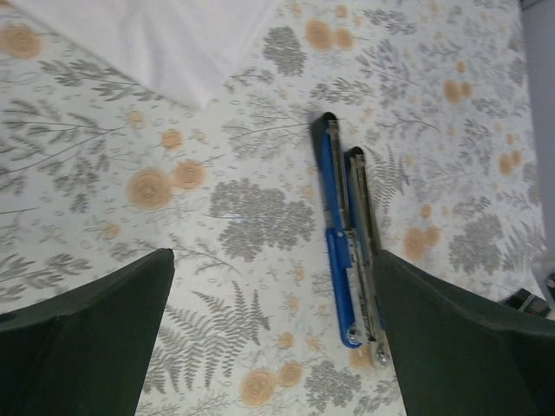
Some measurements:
1. What is the forward (approach-axis) distance from the jaw tips to the blue stapler? Answer in a sentence.
Along where the gripper points, the separation between its tips and the blue stapler is 6.1 inches.
2. Does the white cloth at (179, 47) lie left or right of the jaws? Answer in a sentence.
Measured against the claw, the white cloth lies left.
3. Does the blue stapler appear on the left or right relative to the tool tip? Answer in a sentence.
Relative to my fingers, the blue stapler is on my right.
4. How far forward along the approach axis does the white cloth sit relative to the gripper's fingertips? Answer in a sentence.
Along where the gripper points, the separation between its tips and the white cloth is 9.7 inches.
